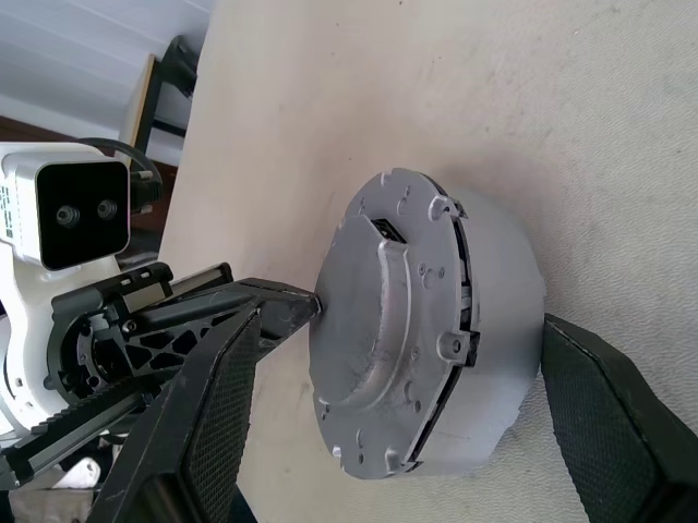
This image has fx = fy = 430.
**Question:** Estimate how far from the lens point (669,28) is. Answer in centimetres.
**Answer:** Approximately 10.3 centimetres.

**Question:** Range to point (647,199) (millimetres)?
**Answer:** Depth: 100 millimetres.

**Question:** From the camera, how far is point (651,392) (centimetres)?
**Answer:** Roughly 6.9 centimetres from the viewpoint.

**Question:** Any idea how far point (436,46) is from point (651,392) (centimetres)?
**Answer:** Looks like 15.2 centimetres.

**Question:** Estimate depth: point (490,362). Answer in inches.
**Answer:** Roughly 3.4 inches.

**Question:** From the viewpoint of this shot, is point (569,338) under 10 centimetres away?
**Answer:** yes

